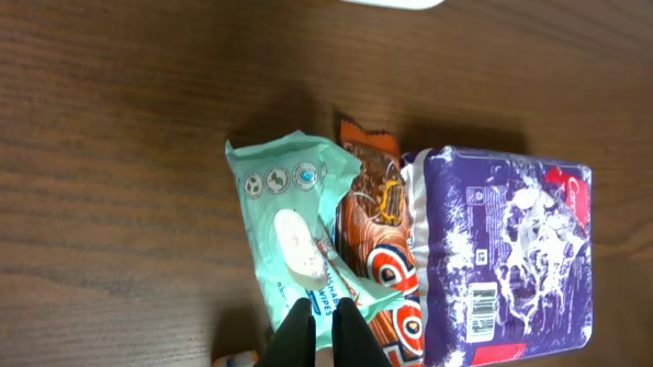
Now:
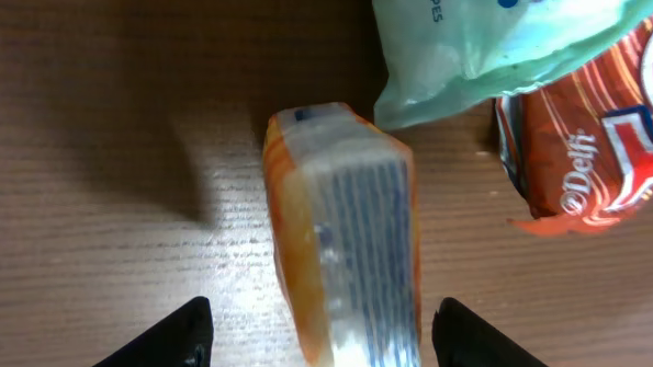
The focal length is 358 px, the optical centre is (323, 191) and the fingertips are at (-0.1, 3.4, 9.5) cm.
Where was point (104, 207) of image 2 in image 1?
out of view
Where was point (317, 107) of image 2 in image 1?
[238, 356]
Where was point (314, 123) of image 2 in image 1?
out of view
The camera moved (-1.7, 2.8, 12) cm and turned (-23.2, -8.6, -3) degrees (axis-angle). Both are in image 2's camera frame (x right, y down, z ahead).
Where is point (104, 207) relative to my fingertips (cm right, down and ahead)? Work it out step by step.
Same point in image 1: out of view, so can't triangulate
Estimated depth ≈ 10.6 cm
Right of the camera = (x − centre x) × depth / focal length = (104 − 323) × 10.6 / 358 = -6.5 cm
Down from the camera = (y − centre y) × depth / focal length = (207 − 191) × 10.6 / 358 = 0.5 cm
Offset = (right, down, depth) − fingertips = (-6.5, 0.5, 10.6) − (-0.1, 3.4, 9.5) = (-6.4, -2.9, 1.1) cm
Is that point where the fingertips would close? no
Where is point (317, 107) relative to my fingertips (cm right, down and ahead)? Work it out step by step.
Same point in image 1: (238, 356)
Lens distortion: small
With the camera's turn undone = (238, 356) rotated by (23.2, 8.6, 3) degrees = (295, 196)
Parallax in y = 196 − 107 = 89 px
Pixels from centre = 196 − 191 = 5 px
Depth = (focal length × move down − pixels from centre × move ahead) / parallax = (358 × 2.8 − 5 × 12) / 89 = (1002.4 − 60) / 89 = 942.4 / 89 = 10.6 cm
Right of the camera = (x − centre x) × depth / focal length = (317 − 323) × 10.6 / 358 = -0.2 cm
Down from the camera = (y − centre y) × depth / focal length = (107 − 191) × 10.6 / 358 = -2.5 cm
Offset = (right, down, depth) − fingertips = (-0.2, -2.5, 10.6) − (-0.1, 3.4, 9.5) = (-0.1, -5.9, 1.1) cm
Is that point where the fingertips would close? no
